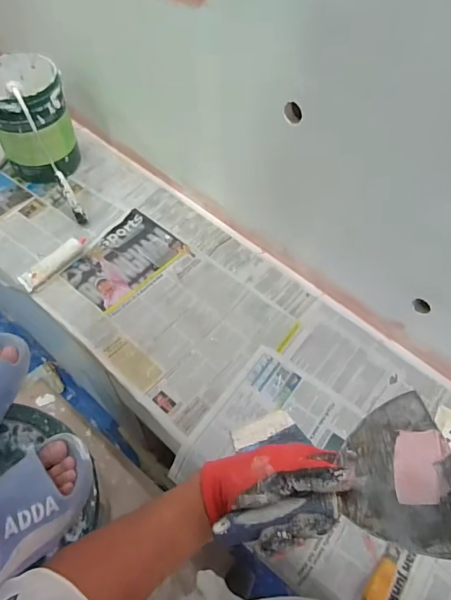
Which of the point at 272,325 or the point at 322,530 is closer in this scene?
the point at 322,530

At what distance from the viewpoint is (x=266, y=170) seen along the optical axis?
740 mm

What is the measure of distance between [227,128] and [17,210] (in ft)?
1.817

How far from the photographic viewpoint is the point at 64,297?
0.828 m

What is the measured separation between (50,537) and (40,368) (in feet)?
4.046

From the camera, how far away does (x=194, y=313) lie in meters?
0.822

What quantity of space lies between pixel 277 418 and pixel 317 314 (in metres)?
0.236

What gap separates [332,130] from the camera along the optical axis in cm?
64.1

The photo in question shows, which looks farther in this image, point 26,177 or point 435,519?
point 26,177

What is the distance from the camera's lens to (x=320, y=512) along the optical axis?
14.34 inches

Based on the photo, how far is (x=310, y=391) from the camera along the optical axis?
74.9 cm

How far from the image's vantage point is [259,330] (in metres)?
0.807

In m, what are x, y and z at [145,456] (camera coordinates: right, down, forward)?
(-0.285, 0.560, 1.465)

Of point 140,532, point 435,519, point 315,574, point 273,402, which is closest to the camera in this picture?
point 435,519

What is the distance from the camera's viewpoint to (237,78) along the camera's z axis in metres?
0.657

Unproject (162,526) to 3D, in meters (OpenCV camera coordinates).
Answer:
(-0.062, 0.224, 0.403)

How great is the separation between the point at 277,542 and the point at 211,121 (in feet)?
2.185

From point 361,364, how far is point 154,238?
508 millimetres

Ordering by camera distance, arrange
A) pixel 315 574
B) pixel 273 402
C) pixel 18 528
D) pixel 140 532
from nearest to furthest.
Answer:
pixel 140 532
pixel 18 528
pixel 315 574
pixel 273 402

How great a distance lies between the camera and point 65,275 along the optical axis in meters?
0.856

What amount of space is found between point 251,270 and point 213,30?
43.0 cm

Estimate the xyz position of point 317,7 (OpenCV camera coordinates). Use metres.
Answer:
(0.125, -0.397, 0.574)

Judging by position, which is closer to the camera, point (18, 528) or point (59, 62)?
point (18, 528)
